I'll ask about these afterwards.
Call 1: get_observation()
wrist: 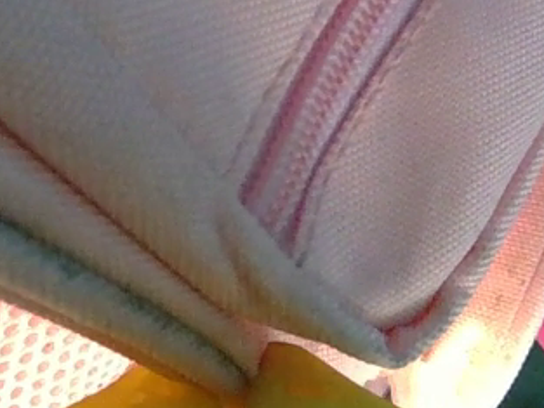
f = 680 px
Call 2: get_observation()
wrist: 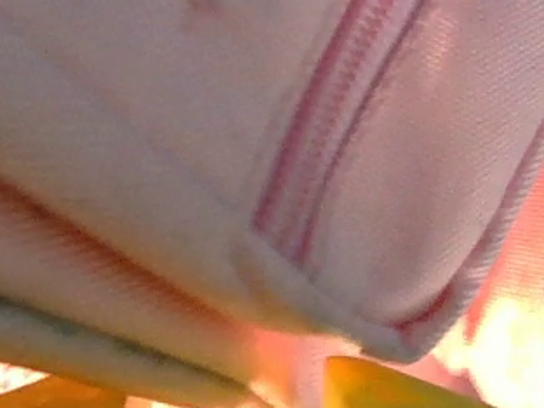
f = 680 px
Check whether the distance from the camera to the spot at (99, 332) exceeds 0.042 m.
Yes
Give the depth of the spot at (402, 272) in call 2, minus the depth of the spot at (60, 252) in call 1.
0.030 m
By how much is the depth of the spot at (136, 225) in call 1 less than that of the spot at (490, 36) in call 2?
0.026 m
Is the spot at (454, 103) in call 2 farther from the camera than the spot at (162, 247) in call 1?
Yes
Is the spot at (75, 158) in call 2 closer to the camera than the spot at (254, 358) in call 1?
Yes
